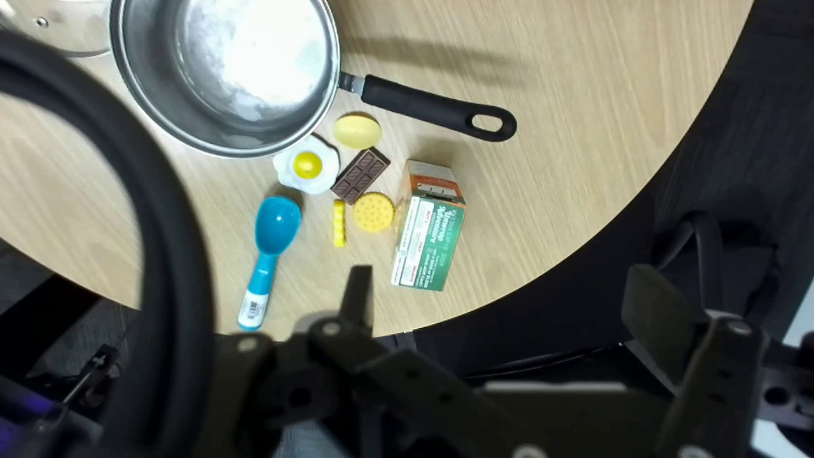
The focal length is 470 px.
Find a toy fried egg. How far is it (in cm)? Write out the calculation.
Position in the image: (306, 164)
Endpoints: (281, 184), (337, 152)
Span in the image = √((337 - 281)² + (184 - 152)²) = 64 px
Physical span ≈ 7.0 cm
Depth = focal length × physical span / span in the image = 470 × 7.0 / 64 = 51.4 cm
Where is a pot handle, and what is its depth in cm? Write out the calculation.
Position in the image: (445, 112)
Endpoints: (360, 90), (515, 129)
Span in the image = √((515 - 360)² + (129 - 90)²) = 160 px
Physical span ≈ 13.1 cm
Depth = focal length × physical span / span in the image = 470 × 13.1 / 160 = 38.5 cm
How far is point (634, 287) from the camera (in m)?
0.15
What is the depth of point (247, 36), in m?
0.45
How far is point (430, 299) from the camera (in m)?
0.59
